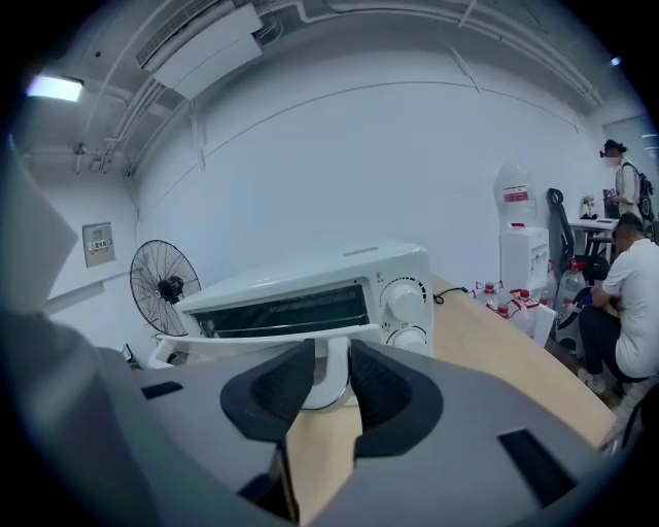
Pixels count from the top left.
the spot at pixel (419, 186) distance to camera = 90 cm
depth to the spot at pixel (349, 267) = 17 cm
direct distance the spot at pixel (427, 294)–the spot at pixel (336, 203) = 96 cm
